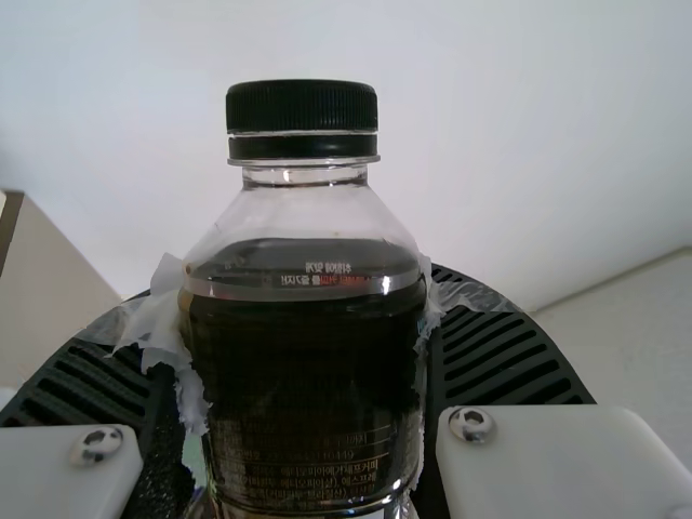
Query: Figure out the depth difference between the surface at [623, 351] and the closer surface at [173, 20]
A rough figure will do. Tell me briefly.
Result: Approximately 0.46 meters.
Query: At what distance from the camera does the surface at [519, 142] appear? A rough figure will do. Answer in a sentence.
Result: It's roughly 0.56 meters from the lens.
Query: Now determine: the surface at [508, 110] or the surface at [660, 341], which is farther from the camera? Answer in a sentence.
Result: The surface at [660, 341] is deeper.
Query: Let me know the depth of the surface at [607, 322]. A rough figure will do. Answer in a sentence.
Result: It's roughly 0.87 meters from the lens.
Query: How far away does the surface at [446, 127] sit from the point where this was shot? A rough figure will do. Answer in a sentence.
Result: Its depth is about 0.52 meters.
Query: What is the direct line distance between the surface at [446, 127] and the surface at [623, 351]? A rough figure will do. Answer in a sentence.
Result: That's roughly 0.64 meters.
